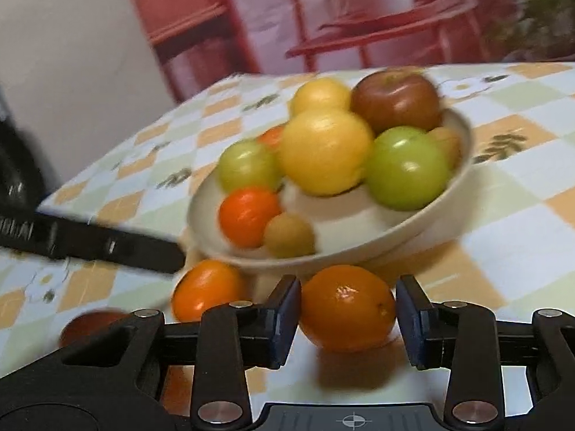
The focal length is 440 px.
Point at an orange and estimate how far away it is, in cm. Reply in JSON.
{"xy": [347, 305], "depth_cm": 13.6}
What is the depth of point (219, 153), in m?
0.427
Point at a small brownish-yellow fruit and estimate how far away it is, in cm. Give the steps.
Location: (289, 235)
Endpoints: (264, 236), (314, 233)
Size in pixels = √((314 − 264)² + (236 − 233)²) = 50 px
Real size ≈ 2.7 cm
Distance from the camera = focal length × real size / size in pixels = 440 × 2.7 / 50 = 23.8 cm
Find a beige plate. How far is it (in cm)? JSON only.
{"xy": [354, 227], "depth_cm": 24.9}
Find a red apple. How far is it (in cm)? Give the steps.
Location: (389, 98)
Endpoints: (350, 103), (439, 98)
Size in pixels = √((439 − 350)² + (103 − 98)²) = 89 px
Real size ≈ 6.0 cm
Distance from the camera = focal length × real size / size in pixels = 440 × 6.0 / 89 = 29.7 cm
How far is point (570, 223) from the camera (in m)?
0.203
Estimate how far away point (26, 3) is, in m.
0.962
